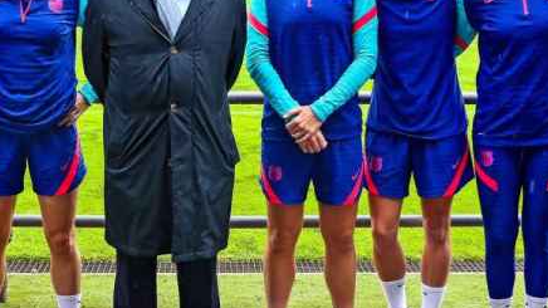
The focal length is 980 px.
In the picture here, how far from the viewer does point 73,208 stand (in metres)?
3.98

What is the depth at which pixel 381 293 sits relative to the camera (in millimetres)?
5777

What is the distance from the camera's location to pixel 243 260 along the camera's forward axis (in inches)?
281

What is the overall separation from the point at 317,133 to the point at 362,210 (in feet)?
16.3

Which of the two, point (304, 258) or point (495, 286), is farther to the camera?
point (304, 258)

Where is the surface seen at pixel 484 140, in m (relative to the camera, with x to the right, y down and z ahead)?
(0.84, -0.06, 3.97)

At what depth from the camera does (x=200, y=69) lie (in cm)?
363

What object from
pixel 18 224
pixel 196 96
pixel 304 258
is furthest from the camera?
pixel 304 258

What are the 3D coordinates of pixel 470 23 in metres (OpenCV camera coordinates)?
(0.78, -0.52, 3.92)

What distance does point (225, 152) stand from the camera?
3750 millimetres

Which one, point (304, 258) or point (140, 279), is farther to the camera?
point (304, 258)

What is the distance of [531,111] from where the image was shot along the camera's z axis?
3.87 meters

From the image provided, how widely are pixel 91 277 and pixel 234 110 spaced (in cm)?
929

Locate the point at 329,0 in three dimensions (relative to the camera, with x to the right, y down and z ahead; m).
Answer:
(0.22, -0.59, 3.79)

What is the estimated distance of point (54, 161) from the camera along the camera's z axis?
12.6ft

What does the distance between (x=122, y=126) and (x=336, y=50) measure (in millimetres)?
877

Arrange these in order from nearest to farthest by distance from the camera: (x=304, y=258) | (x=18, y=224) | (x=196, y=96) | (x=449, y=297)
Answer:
(x=196, y=96), (x=18, y=224), (x=449, y=297), (x=304, y=258)

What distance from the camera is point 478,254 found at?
7.62 metres

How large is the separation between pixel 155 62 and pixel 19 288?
2522 mm

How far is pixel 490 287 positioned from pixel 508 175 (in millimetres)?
527

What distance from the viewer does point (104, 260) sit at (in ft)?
23.5

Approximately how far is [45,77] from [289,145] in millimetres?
991

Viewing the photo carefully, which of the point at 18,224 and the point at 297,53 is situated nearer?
the point at 297,53
